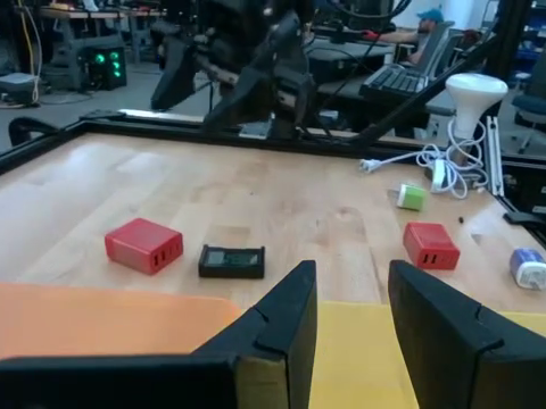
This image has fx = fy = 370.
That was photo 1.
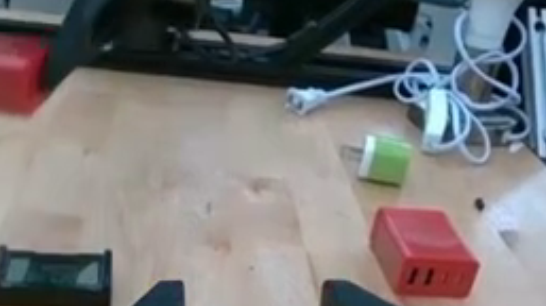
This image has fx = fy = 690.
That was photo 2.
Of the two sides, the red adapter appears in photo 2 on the right.
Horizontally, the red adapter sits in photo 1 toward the left.
